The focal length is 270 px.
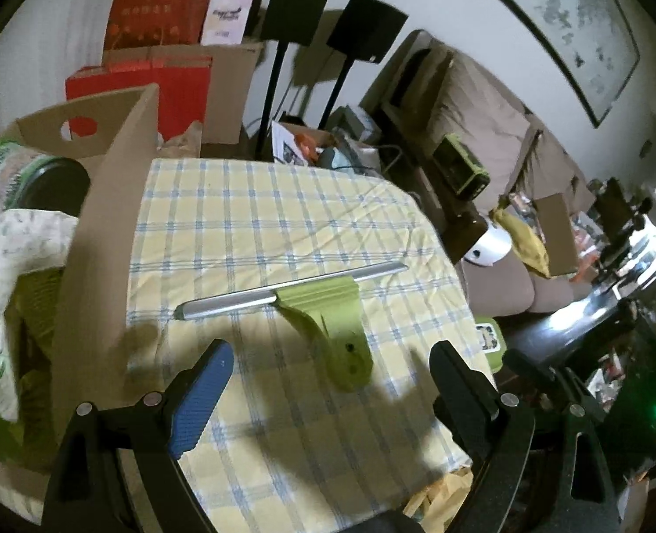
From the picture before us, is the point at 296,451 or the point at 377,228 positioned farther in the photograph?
the point at 377,228

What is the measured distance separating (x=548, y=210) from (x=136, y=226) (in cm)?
132.4

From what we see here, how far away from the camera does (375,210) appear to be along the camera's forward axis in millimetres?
354

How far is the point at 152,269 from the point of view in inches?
7.79

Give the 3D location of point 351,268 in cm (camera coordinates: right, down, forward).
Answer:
(2.5, 0.2, 28.1)

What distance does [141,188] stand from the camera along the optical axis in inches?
8.84

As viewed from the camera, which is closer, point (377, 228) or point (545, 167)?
point (377, 228)

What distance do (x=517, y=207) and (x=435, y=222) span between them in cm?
62.2

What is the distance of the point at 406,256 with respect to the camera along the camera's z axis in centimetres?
32.1

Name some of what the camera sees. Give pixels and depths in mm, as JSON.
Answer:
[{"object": "cardboard box", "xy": [109, 232], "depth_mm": 135}]

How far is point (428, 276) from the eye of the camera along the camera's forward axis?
314mm

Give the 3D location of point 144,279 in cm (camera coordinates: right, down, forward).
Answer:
(-15.4, 1.1, 19.0)

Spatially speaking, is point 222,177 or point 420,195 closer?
point 222,177

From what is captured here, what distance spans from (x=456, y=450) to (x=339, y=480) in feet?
0.396

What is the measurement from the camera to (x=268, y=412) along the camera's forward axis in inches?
6.72

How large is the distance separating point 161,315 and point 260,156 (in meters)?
0.538

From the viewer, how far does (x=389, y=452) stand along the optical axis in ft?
0.580

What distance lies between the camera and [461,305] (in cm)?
30.8
